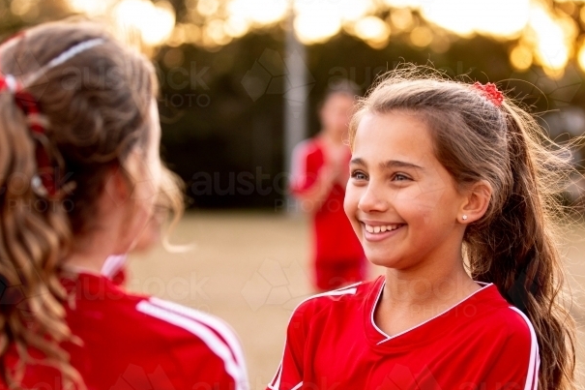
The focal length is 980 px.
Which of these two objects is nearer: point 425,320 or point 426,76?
point 425,320

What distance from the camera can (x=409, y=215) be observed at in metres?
2.06

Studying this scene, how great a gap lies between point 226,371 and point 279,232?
2032 cm

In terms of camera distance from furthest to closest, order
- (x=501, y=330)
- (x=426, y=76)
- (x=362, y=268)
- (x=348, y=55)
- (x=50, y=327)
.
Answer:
(x=348, y=55)
(x=362, y=268)
(x=426, y=76)
(x=501, y=330)
(x=50, y=327)

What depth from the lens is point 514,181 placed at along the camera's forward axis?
7.44 ft

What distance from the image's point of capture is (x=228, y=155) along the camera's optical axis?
3060 cm

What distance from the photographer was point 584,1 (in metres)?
29.0

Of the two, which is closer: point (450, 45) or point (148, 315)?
point (148, 315)

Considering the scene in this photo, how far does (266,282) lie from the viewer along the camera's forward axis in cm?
1291

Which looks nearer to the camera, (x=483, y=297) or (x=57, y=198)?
(x=57, y=198)

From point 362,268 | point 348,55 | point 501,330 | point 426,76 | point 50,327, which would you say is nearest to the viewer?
point 50,327

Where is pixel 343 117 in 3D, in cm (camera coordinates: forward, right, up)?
(697, 36, 55)

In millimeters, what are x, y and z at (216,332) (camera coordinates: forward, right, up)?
(1348, -105, -189)

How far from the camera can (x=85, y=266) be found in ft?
4.49

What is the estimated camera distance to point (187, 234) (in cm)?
2043

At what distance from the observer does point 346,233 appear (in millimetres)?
6738

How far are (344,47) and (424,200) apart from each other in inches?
1136

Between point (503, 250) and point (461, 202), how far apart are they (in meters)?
0.23

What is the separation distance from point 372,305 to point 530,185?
497 millimetres

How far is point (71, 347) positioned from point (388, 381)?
2.70 ft

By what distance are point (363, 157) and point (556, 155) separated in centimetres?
64

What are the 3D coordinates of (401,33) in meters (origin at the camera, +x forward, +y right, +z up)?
(31.42, 3.50, 5.16)

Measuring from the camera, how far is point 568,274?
95.1 inches
